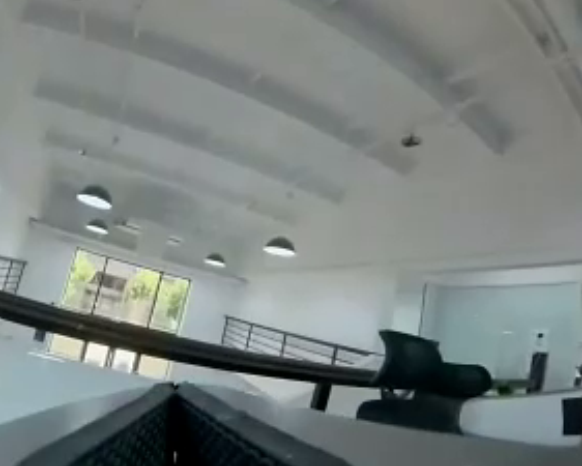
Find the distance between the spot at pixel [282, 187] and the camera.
Somewhere near 5.550 metres.

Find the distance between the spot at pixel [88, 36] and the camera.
Somewhere near 2.575 metres.

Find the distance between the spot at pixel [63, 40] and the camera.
Somewhere near 2.636 metres.

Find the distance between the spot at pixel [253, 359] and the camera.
Somewhere near 1.038 metres.

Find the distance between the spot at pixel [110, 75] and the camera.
Somewhere near 3.286 metres.

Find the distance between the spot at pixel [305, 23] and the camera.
Somewhere near 2.758 metres.

